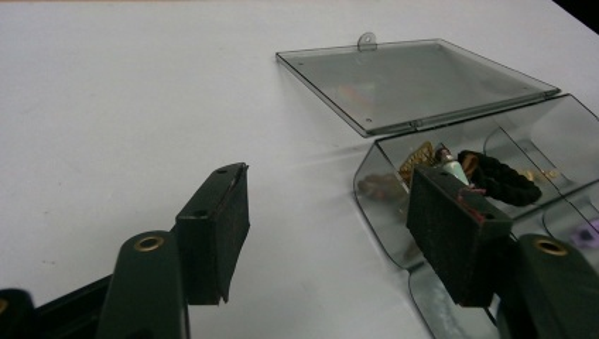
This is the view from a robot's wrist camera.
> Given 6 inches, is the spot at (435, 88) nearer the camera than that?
No.
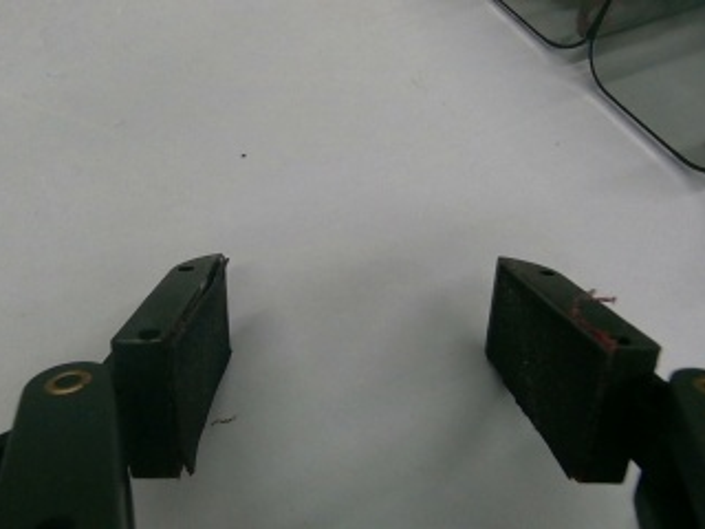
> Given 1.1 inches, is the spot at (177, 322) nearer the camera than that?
No.
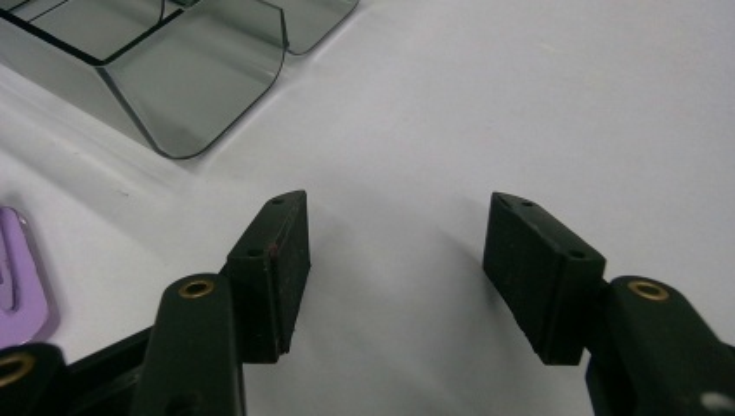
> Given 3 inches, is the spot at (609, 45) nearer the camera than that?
No.
